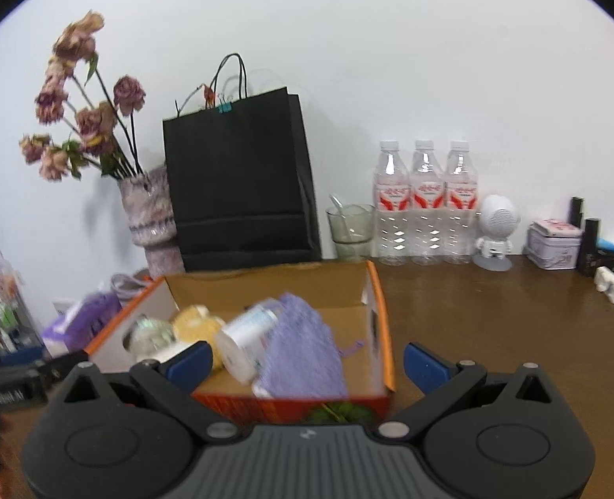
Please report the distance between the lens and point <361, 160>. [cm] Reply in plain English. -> That's 51.3 cm.
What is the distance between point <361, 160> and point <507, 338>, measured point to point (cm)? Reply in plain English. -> Looks like 38.0 cm.
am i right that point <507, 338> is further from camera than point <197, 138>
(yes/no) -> no
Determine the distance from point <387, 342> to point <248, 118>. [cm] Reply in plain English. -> Roughly 37.9 cm.
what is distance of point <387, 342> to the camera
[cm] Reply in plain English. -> Depth: 23.1 cm.
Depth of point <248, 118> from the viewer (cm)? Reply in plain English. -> 42.3 cm from the camera.
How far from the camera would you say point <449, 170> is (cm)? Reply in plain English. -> Approximately 45.2 cm.
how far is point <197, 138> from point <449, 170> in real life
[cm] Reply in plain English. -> The distance is about 43.1 cm.
